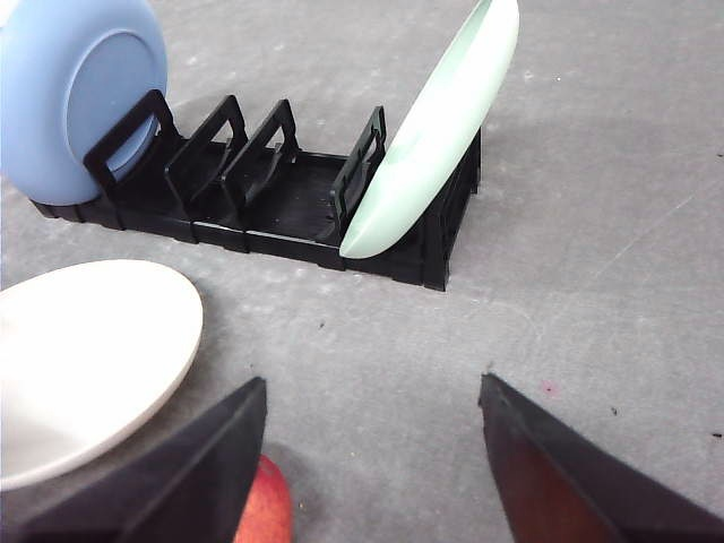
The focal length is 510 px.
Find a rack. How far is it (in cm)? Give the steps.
Pixel: (244, 195)
Endpoints: (245, 251), (272, 110)
Span in the image = √((272 - 245)² + (251 - 110)²) = 144 px
Actual span ≈ 11.5 cm
Depth = focal length × actual span / span in the image = 510 × 11.5 / 144 = 40.7 cm
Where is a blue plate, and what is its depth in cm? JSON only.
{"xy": [79, 59], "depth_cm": 36.0}
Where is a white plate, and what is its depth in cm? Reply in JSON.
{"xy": [98, 336], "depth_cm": 38.9}
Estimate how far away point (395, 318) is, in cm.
35.9
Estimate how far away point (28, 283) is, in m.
0.41
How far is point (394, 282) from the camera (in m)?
0.38
